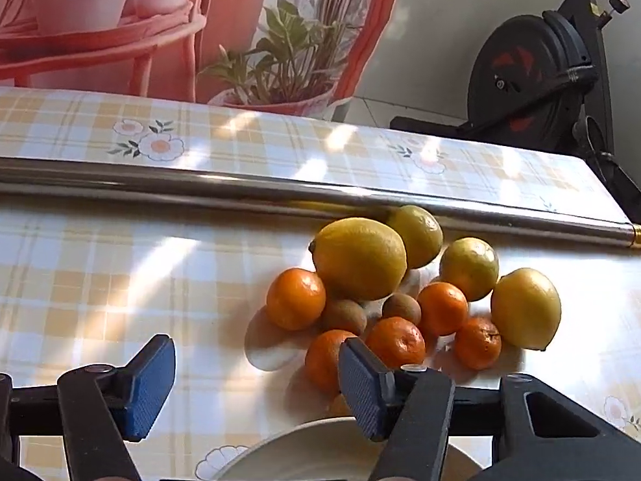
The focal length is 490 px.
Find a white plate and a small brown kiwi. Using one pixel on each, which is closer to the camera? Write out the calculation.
White plate: at (326, 450), depth ≈ 23.3 cm
Small brown kiwi: at (344, 315), depth ≈ 29.4 cm
Depths: 23.3 < 29.4
Closer to the camera: white plate
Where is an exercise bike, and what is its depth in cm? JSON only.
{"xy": [539, 84], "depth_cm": 108.1}
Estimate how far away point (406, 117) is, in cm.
147.7
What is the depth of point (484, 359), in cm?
29.5
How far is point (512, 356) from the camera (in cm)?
32.3
